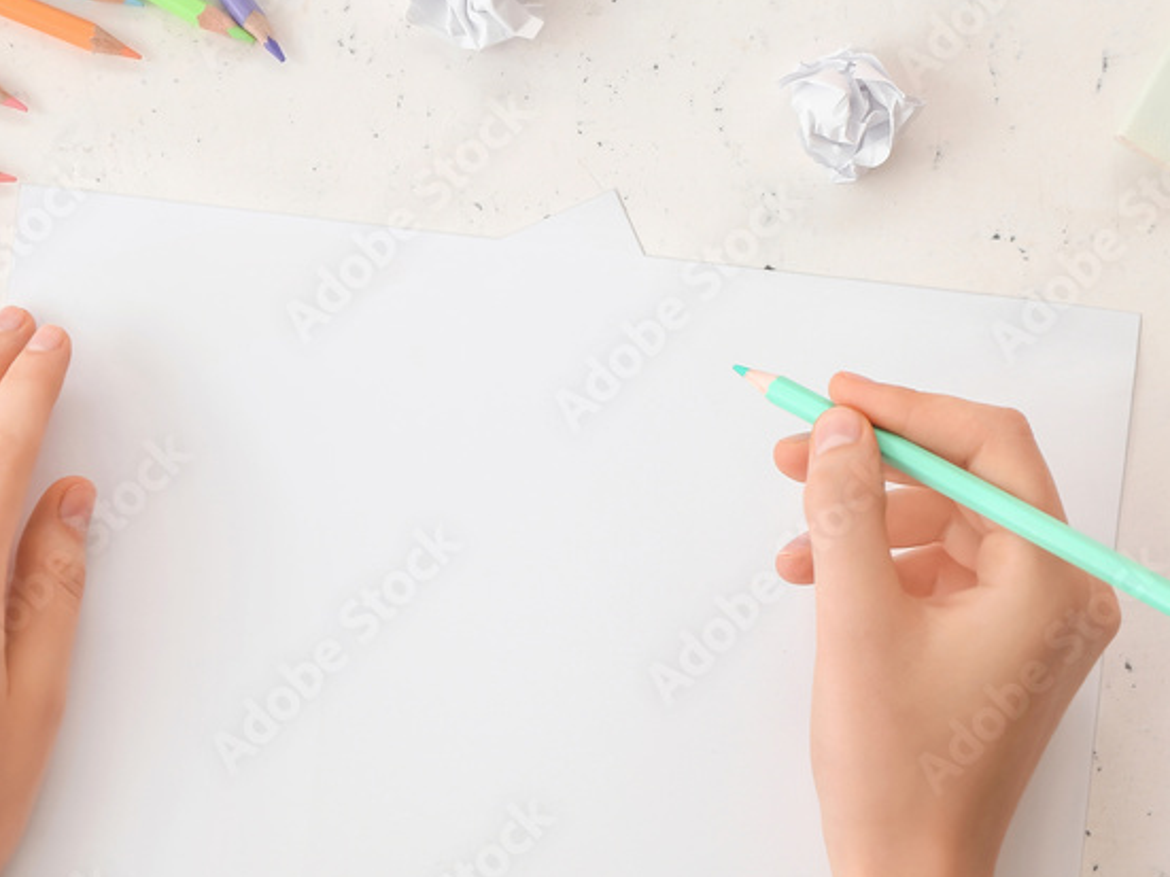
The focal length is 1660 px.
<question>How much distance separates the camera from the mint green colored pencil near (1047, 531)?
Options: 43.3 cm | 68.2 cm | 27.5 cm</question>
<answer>43.3 cm</answer>
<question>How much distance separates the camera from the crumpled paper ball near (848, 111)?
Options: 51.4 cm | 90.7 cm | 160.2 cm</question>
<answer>51.4 cm</answer>
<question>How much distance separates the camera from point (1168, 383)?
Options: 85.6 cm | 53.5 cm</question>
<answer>53.5 cm</answer>
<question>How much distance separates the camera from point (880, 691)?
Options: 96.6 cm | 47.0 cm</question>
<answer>47.0 cm</answer>
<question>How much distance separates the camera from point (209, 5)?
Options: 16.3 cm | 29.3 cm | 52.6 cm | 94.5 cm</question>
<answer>52.6 cm</answer>
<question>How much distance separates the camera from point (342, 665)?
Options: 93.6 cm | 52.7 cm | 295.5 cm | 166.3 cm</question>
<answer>52.7 cm</answer>
